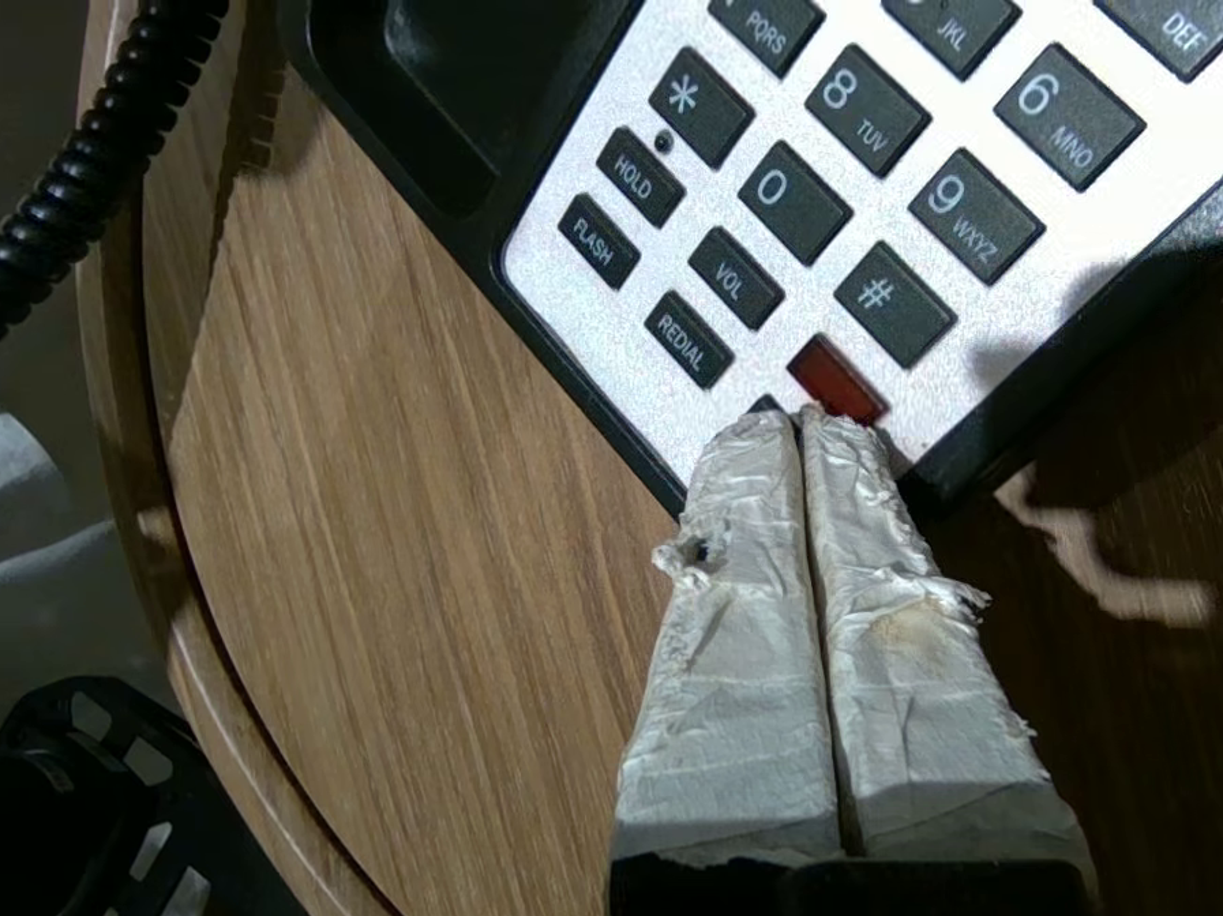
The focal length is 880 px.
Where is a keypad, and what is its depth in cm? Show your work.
Location: (1064, 113)
Endpoints: (1022, 75), (1113, 159)
Size in pixels = sqrt((1113 - 1022)^2 + (159 - 75)^2) = 124 px
True size: about 1.5 cm
Depth = focal length * true size / size in pixels = 880 * 1.5 / 124 = 10.6 cm
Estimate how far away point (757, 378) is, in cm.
13.6
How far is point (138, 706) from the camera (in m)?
0.48
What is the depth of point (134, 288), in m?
0.26
